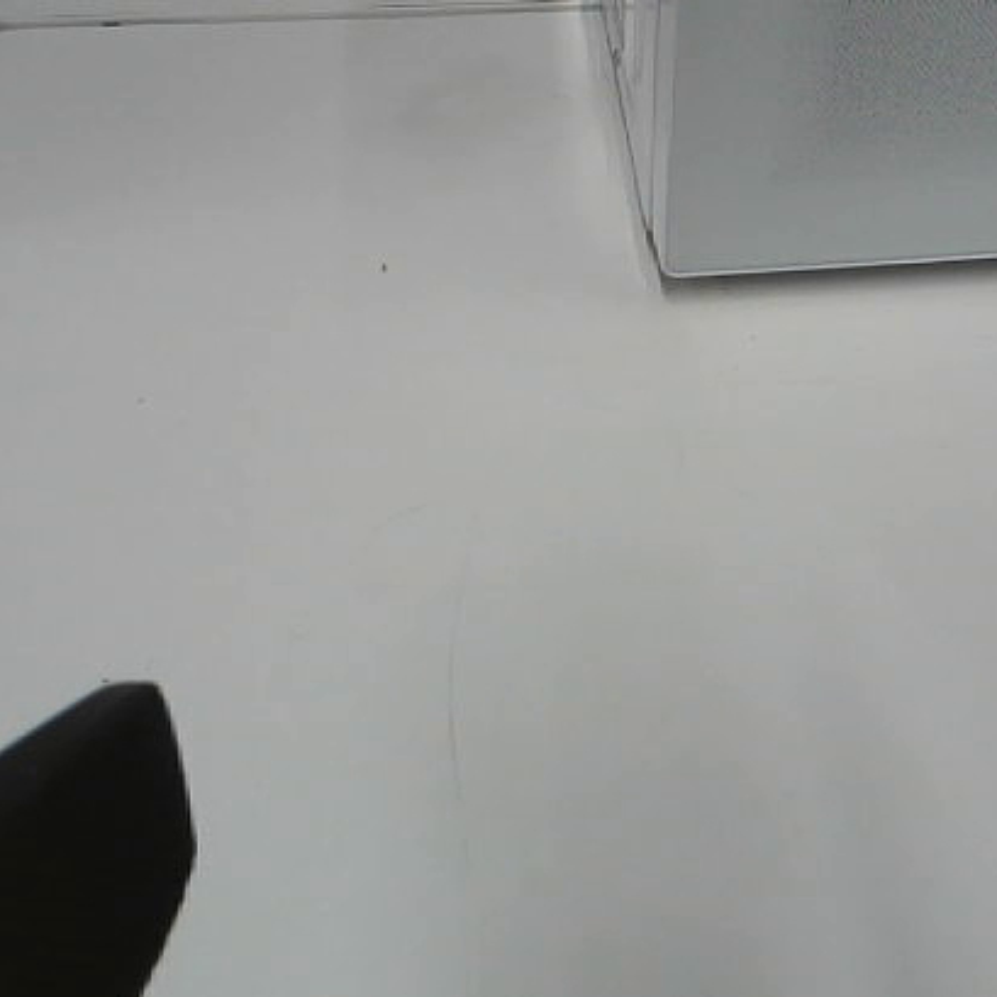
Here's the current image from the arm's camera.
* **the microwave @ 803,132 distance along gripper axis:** 404 millimeters
